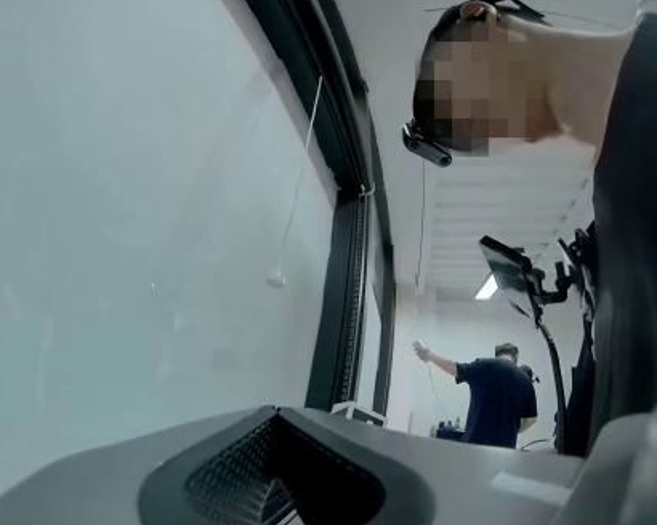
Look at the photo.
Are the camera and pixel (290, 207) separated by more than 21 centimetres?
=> Yes
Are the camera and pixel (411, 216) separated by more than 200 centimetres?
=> Yes
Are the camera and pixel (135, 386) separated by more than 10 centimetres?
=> Yes
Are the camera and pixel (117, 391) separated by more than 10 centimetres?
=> Yes
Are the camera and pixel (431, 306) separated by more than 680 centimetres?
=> No
